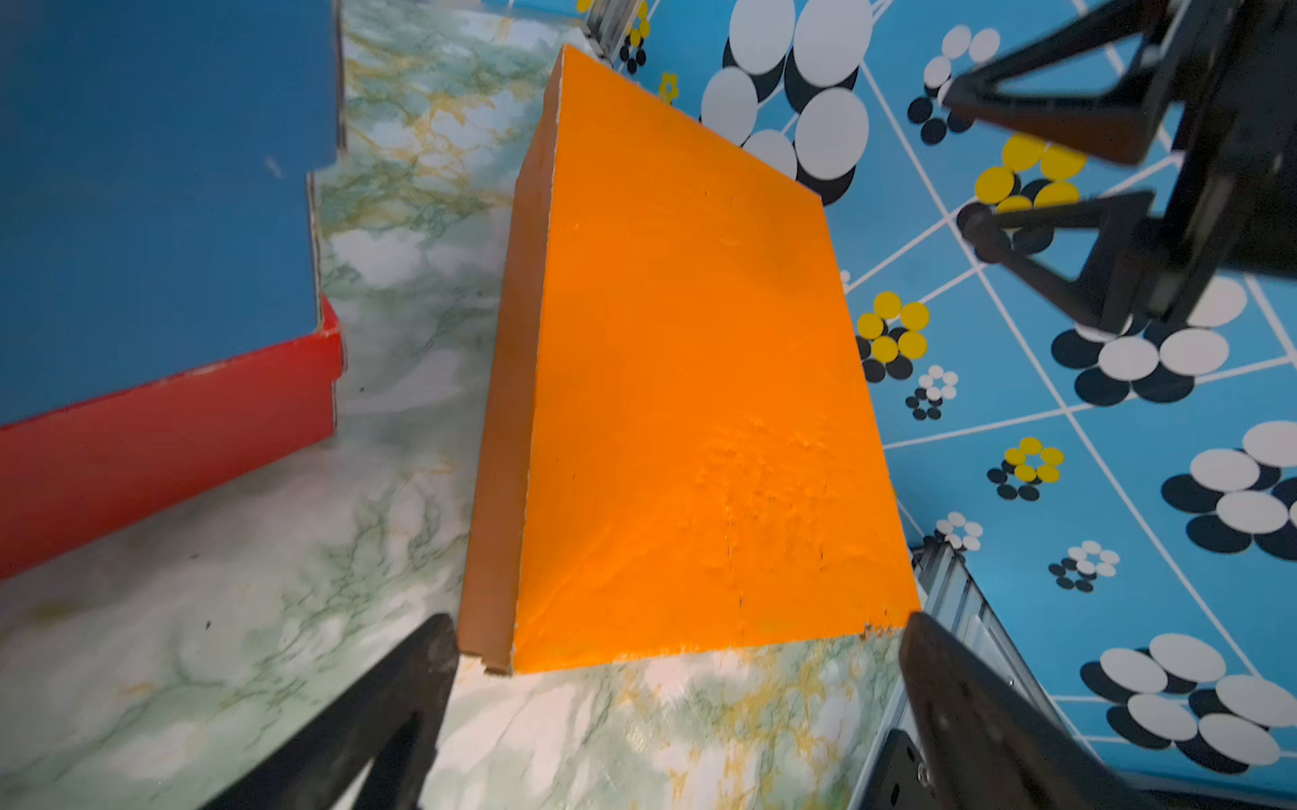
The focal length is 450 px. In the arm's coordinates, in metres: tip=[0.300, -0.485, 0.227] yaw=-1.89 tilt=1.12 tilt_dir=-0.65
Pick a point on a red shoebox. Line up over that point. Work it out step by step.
Red shoebox: pixel (142, 462)
Spot straight below the gripper: (527, 652)
Error right in the picture ≈ -0.132 m
Error up in the picture ≈ 0.054 m
Picture right, in the arm's axes = (cos(yaw), sin(yaw)) = (cos(-1.89), sin(-1.89)) = (-0.314, -0.949)
Picture up, in the arm's axes = (-sin(yaw), cos(yaw)) = (0.949, -0.314)
Move = error right × picture right + error up × picture up = -0.132 × (-0.314, -0.949) + 0.054 × (0.949, -0.314) = (0.093, 0.108) m
New position = tip + move = (0.300, -0.485) + (0.093, 0.108) = (0.393, -0.377) m
Distance to move = √(0.093² + 0.108²) = 0.143 m
Lined up already (within 0.02 m)? 0.143 ≥ 0.02, so no
